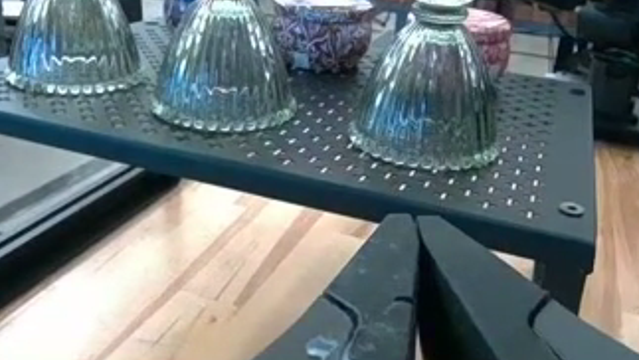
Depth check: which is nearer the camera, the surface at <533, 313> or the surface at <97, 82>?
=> The surface at <533, 313> sits closer.
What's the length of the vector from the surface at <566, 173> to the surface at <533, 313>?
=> My estimate is 206 millimeters.
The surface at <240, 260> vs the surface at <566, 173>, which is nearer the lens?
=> Closer: the surface at <566, 173>
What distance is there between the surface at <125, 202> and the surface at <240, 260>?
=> 110 millimeters
